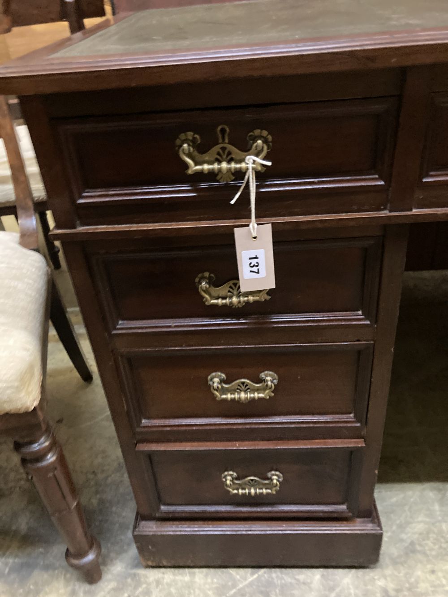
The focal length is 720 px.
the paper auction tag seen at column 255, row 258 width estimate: 0.041 m
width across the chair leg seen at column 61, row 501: 0.046 m
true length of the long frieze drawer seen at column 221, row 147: 0.349 m
